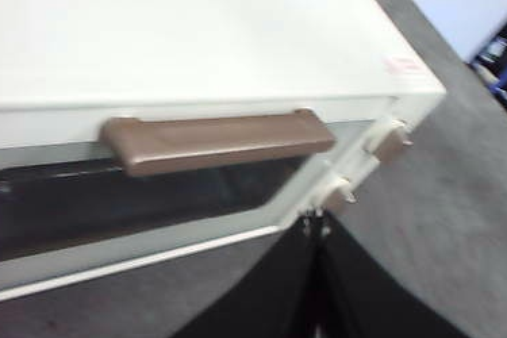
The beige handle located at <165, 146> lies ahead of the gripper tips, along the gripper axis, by 14.7 centimetres.
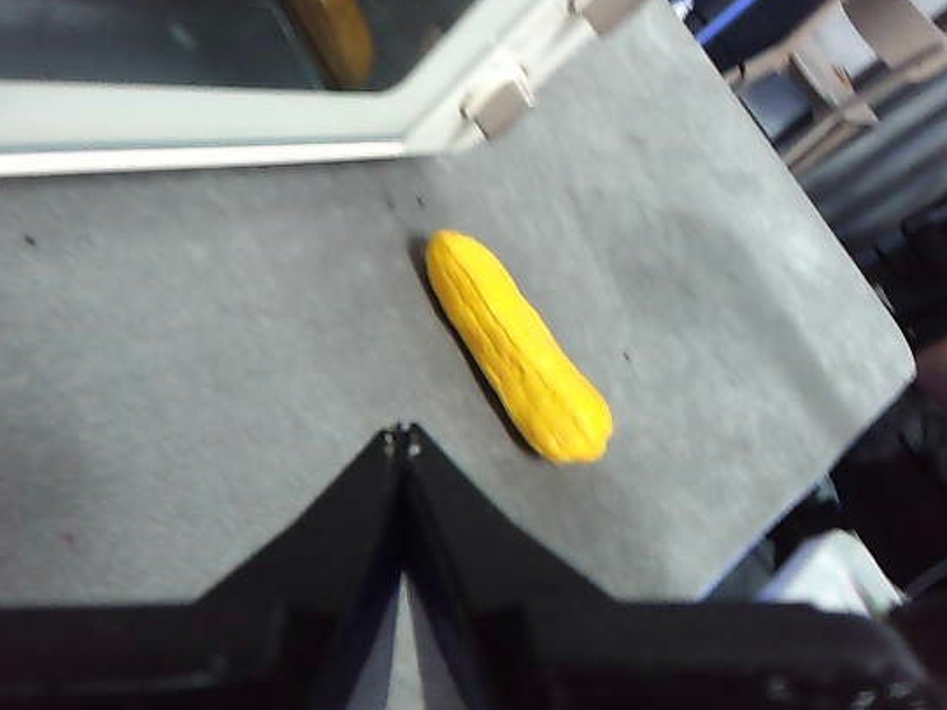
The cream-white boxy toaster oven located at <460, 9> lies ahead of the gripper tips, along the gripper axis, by 24.9 centimetres.
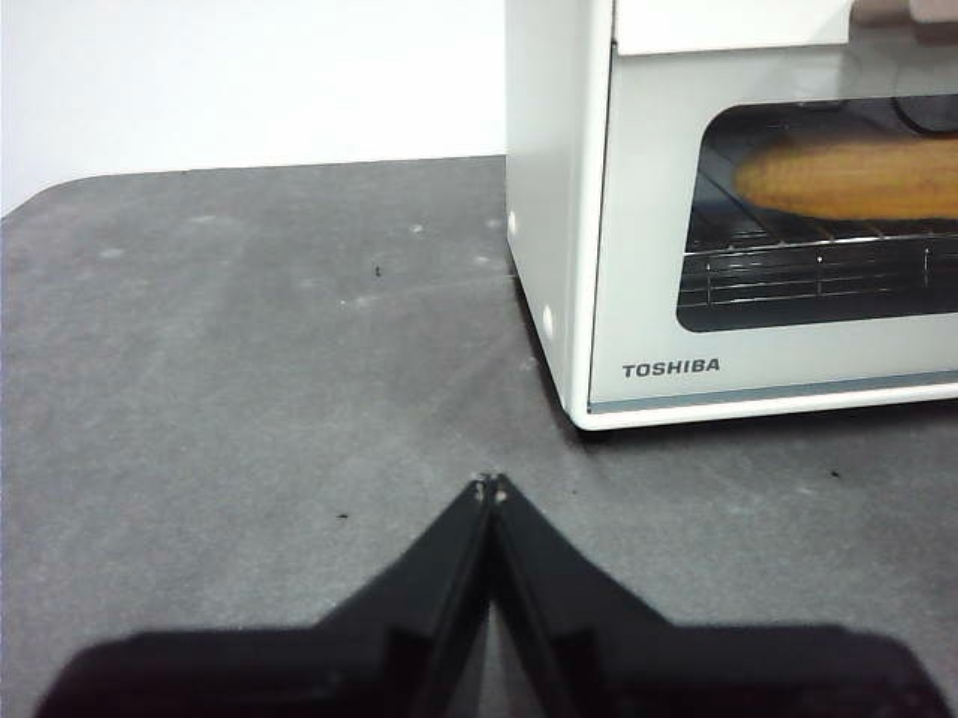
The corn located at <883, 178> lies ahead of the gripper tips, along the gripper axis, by 14.4 centimetres.
